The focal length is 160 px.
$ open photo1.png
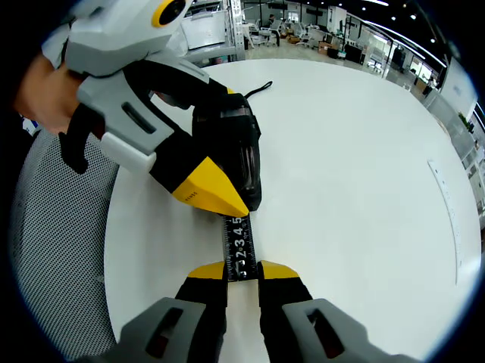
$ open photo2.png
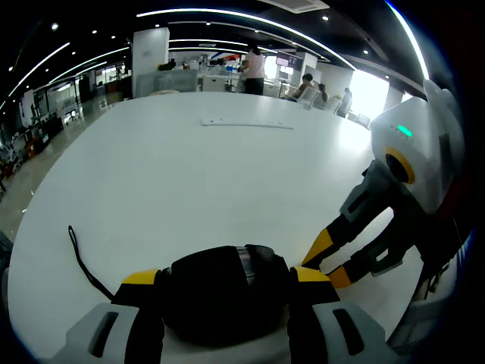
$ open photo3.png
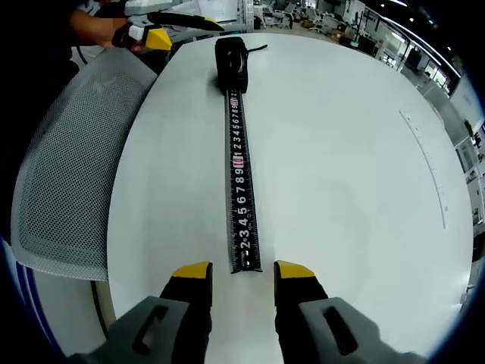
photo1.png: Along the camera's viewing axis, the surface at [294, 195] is 152 mm out.
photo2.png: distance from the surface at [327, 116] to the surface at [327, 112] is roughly 293 mm
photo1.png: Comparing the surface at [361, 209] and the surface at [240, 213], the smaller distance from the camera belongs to the surface at [240, 213].
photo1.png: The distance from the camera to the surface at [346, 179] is 157 mm.
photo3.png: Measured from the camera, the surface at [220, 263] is 135 mm away.
